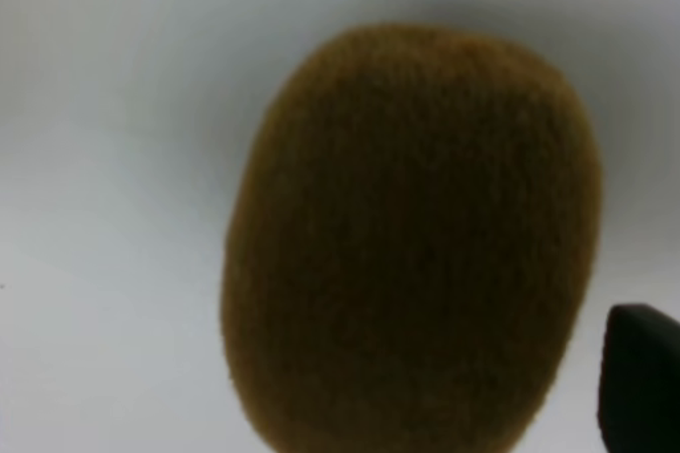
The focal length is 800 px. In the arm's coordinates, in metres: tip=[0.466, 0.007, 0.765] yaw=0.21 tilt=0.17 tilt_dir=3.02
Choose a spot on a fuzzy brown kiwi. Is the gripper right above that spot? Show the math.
Fuzzy brown kiwi: pixel (415, 231)
Spot straight below the gripper: (299, 355)
Offset right in the image: about 0.015 m
Offset up in the image: about 0.023 m
Image right, in the arm's axes = (cos(yaw), sin(yaw)) = (cos(0.21), sin(0.21)) = (0.978, 0.208)
Image up, in the arm's axes = (-sin(yaw), cos(yaw)) = (-0.208, 0.978)
Move = offset right * image right + offset up * image up = 0.015 * (0.978, 0.208) + 0.023 * (-0.208, 0.978) = (0.010, 0.026) m
Goal = tip + move = (0.466, 0.007) + (0.010, 0.026) = (0.476, 0.033) m
Distance to move = sqrt(0.010^2 + 0.026^2) = 0.028 m
Lined up (within 0.02 m)? 0.028 >= 0.02, so no
